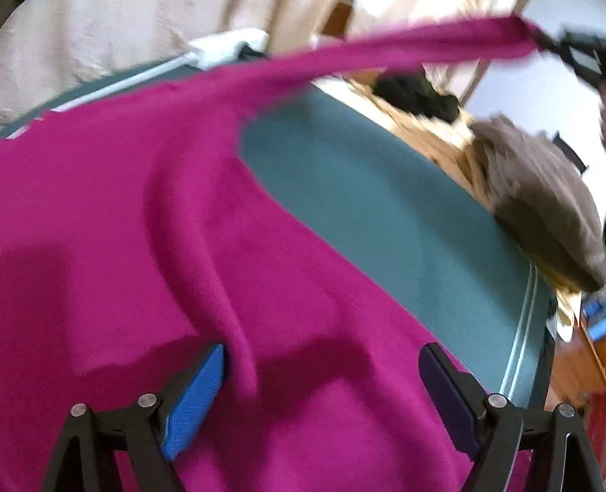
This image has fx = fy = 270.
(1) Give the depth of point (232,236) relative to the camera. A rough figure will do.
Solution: 15 centimetres.
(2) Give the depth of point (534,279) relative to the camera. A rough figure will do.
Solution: 20 centimetres.
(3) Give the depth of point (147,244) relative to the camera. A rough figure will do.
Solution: 14 centimetres.
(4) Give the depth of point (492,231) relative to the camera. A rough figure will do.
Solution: 22 centimetres.
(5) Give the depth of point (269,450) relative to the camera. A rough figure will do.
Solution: 9 centimetres.
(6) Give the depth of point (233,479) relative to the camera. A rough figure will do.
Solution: 8 centimetres.
